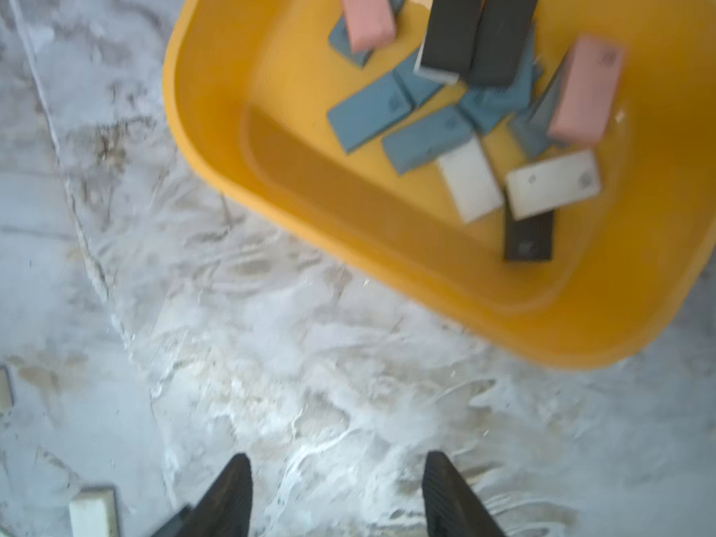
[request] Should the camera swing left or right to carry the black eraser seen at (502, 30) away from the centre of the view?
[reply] left
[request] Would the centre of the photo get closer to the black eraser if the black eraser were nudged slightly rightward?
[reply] no
